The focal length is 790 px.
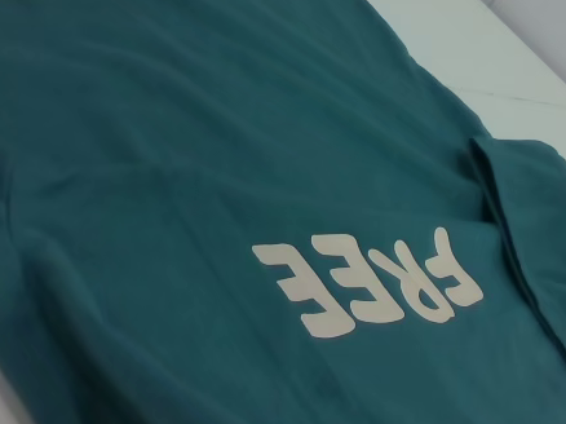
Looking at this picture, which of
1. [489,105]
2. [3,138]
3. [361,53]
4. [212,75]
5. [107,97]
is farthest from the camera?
[489,105]

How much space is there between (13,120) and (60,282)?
98mm

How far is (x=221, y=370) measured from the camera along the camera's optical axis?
28.1 cm

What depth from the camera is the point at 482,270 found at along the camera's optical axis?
1.497ft

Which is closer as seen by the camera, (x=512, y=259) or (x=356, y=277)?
(x=356, y=277)

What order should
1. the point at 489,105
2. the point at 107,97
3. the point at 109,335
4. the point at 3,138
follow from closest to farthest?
the point at 109,335, the point at 3,138, the point at 107,97, the point at 489,105

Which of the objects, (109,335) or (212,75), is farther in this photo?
(212,75)

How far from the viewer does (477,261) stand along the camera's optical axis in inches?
18.10

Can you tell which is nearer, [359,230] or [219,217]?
[219,217]

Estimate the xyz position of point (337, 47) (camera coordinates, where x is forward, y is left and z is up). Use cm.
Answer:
(59.4, -4.1, 12.3)

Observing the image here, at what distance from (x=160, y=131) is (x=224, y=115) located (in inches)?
2.16

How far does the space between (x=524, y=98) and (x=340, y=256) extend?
1.492ft

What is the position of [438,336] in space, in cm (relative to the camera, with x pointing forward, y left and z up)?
(38.1, -7.5, -6.0)

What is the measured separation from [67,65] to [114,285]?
0.462ft

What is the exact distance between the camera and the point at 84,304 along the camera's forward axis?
254 mm

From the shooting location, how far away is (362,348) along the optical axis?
0.341 meters

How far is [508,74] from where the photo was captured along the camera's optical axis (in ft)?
2.642

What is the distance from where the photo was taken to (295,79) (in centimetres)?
50.5

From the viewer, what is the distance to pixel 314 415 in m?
0.291

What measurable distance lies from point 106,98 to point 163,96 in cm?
3.9

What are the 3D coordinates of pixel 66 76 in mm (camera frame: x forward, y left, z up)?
(368, 101, 63)

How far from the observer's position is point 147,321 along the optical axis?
27.9 centimetres

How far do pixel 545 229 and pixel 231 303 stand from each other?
0.292 m
